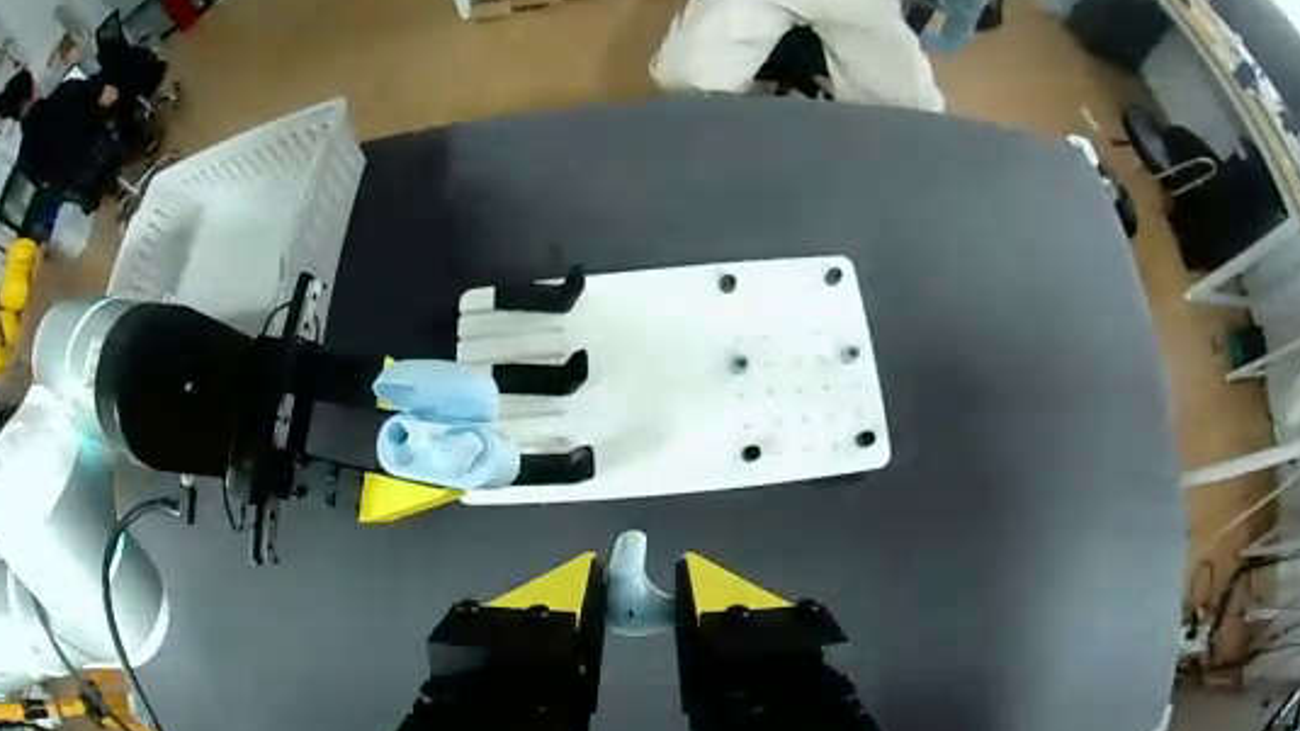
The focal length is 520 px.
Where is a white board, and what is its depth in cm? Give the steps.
Position in the image: (747, 387)
Edges: (657, 271), (680, 494)
Apparent size = √((680 - 657)² + (494 - 271)²) = 224 px
Physical size ≈ 15.7 cm
Depth = focal length · physical size / apparent size = 520 · 15.7 / 224 = 36.4 cm
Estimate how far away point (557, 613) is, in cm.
8.3
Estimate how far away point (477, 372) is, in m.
0.16
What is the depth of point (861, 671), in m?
0.29
